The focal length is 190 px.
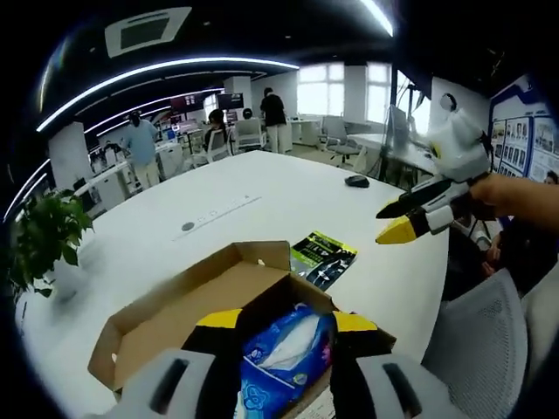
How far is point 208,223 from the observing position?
1.561ft

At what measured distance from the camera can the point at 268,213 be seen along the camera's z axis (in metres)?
0.506

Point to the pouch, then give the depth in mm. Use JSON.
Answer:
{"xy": [323, 257], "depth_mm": 357}

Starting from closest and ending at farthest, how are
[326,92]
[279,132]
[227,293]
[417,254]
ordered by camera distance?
[227,293], [417,254], [279,132], [326,92]

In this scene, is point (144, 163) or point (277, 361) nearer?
point (277, 361)

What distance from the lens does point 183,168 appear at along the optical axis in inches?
98.30

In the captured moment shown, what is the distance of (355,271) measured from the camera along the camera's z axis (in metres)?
0.331

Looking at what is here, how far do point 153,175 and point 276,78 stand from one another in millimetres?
4676

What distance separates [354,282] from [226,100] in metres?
3.651

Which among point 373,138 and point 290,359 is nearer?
point 290,359

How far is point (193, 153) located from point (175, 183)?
8.494ft

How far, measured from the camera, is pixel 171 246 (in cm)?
39.6

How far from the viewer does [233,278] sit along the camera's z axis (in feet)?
0.899

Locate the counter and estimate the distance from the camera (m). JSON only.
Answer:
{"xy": [262, 196], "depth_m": 0.586}

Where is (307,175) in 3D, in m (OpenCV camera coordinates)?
(0.077, -0.221, 0.747)

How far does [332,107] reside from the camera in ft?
12.740

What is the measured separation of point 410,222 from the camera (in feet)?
0.528

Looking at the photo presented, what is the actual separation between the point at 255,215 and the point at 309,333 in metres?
0.368

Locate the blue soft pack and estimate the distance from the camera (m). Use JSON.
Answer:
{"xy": [284, 353], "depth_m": 0.171}

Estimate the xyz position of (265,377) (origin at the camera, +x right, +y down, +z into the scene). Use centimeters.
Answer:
(-2.5, 16.5, 15.2)

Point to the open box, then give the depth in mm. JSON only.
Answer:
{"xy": [175, 305], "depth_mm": 244}
